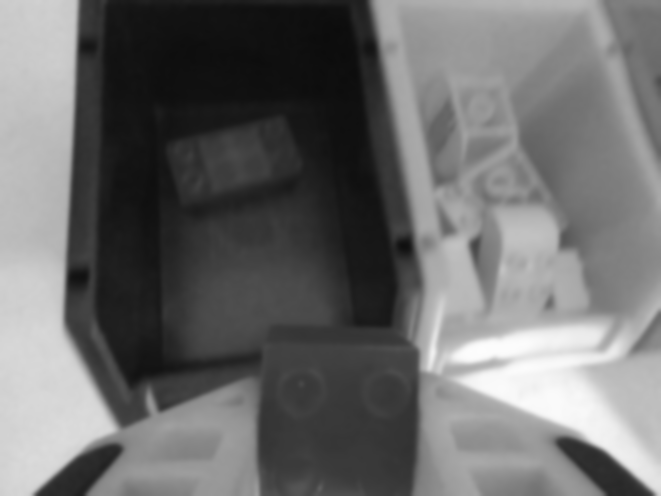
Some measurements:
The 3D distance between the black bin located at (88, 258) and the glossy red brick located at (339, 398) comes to 0.104 metres.
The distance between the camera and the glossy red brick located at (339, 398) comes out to 0.074 metres.
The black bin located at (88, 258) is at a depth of 0.133 metres.
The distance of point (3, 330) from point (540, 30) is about 0.306 metres.
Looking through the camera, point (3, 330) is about 0.194 metres away.
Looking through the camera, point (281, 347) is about 0.074 metres away.
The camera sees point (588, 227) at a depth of 0.209 metres.
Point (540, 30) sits 0.207 metres from the camera.
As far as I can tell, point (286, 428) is 0.073 metres from the camera.
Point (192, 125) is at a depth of 0.232 metres.
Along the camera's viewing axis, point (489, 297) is 0.201 metres out.
